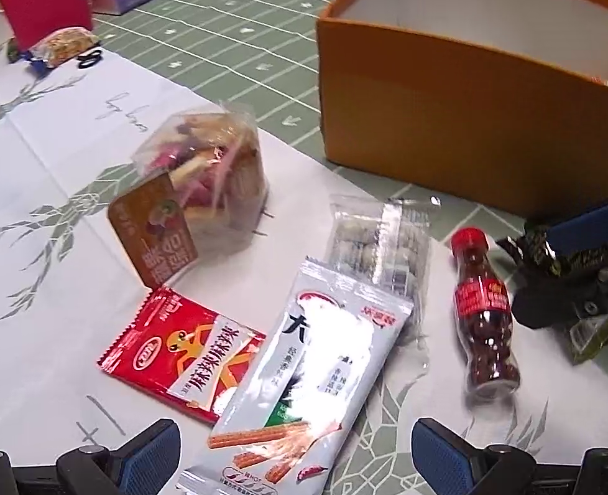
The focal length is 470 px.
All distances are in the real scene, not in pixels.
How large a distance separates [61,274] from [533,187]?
327 mm

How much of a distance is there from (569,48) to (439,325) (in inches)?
12.95

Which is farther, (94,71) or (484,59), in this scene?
(94,71)

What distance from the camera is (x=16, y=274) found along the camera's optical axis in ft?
0.994

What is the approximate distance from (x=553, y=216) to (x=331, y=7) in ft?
0.650

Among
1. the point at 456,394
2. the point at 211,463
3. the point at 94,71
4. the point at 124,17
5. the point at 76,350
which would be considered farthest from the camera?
the point at 124,17

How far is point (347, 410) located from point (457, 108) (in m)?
0.185

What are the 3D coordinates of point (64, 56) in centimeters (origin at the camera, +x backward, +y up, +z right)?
(-53.2, 27.0, -31.6)

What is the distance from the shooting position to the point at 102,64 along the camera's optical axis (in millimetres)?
510

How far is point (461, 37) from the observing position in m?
0.425

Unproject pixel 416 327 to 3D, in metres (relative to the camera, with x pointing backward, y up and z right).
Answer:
(-0.251, -0.043, 0.063)

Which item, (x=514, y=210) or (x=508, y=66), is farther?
(x=514, y=210)

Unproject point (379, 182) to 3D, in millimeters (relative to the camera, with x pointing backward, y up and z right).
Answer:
(-326, 47, 53)

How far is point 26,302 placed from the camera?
286 millimetres

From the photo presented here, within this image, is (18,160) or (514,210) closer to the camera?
(514,210)

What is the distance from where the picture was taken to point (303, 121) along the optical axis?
381mm

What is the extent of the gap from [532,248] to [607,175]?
0.071 metres

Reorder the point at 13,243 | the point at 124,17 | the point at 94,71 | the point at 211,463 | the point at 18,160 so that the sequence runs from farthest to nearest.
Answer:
the point at 124,17 > the point at 94,71 > the point at 18,160 > the point at 13,243 > the point at 211,463

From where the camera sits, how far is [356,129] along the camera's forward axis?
0.308 m

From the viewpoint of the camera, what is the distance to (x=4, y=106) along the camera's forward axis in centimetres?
48.9

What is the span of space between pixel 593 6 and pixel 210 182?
381mm

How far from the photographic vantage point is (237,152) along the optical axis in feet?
0.900

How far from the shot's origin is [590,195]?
10.12 inches
